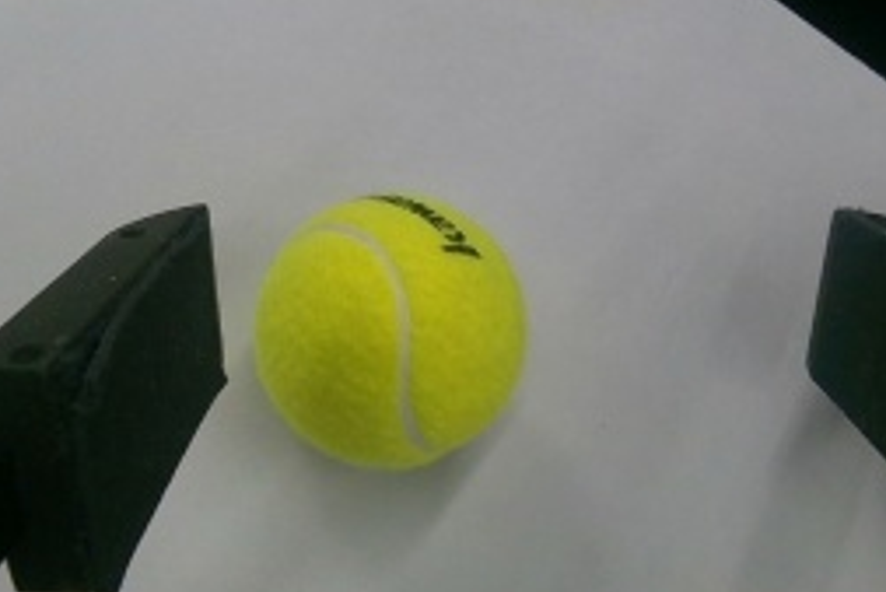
[request] What does the ball measure across? Round it.
[reply] 0.06m
[request] The ball is how far from the camera? Round it.
[reply] 0.16m
